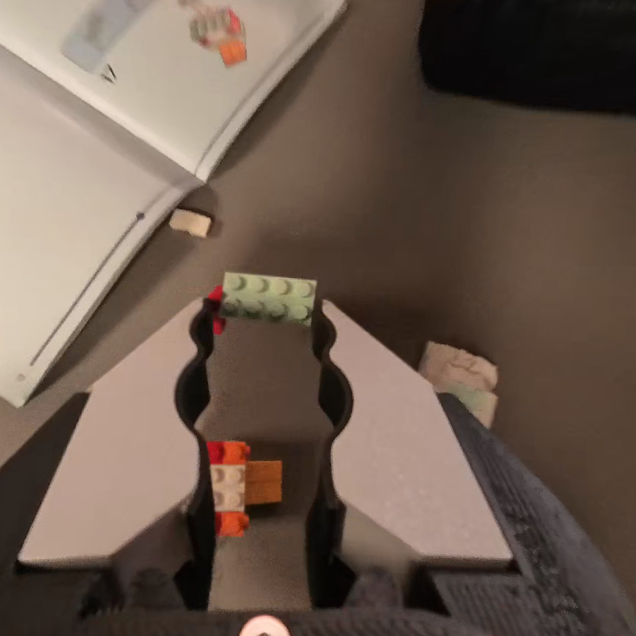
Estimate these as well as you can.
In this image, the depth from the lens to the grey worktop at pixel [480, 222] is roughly 23 centimeters.
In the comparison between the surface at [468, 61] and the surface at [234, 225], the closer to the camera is the surface at [234, 225].
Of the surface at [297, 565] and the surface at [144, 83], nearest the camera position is the surface at [297, 565].
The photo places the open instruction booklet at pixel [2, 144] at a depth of 17 centimeters.
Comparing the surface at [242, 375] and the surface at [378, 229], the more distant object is the surface at [378, 229].
